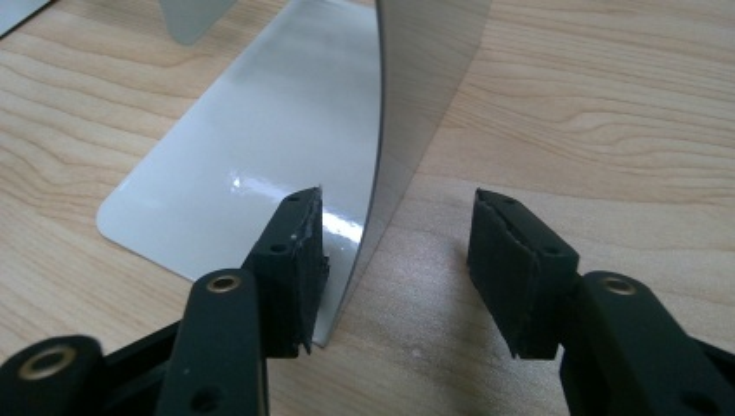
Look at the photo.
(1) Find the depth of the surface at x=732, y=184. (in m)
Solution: About 0.12 m
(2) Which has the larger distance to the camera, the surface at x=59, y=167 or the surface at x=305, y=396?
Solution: The surface at x=59, y=167
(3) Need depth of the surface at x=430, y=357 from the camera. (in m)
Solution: About 0.10 m
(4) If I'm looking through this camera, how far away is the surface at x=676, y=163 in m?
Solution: About 0.13 m
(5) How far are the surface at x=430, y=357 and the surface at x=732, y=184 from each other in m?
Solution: About 0.12 m
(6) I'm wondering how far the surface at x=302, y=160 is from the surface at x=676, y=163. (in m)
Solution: About 0.13 m
